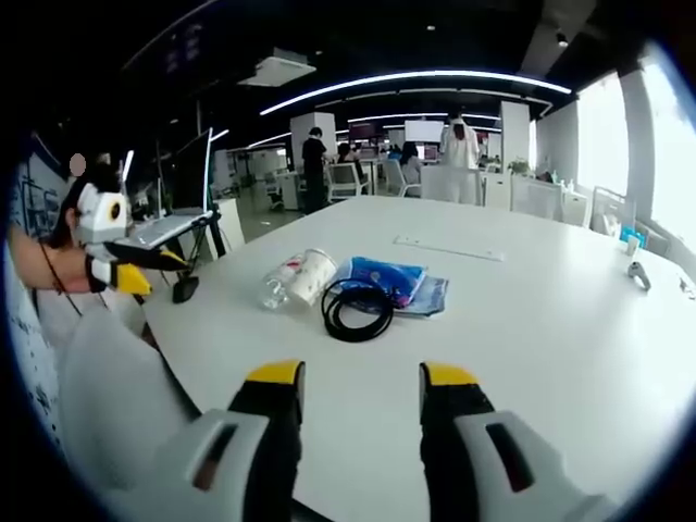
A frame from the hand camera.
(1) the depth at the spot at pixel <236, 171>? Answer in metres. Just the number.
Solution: 4.78
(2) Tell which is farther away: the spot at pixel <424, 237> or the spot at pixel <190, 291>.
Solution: spot at pixel <424, 237>
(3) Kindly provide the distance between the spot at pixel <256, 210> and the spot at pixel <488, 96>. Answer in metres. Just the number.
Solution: 5.95
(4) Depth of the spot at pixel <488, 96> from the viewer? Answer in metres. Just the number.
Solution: 3.48
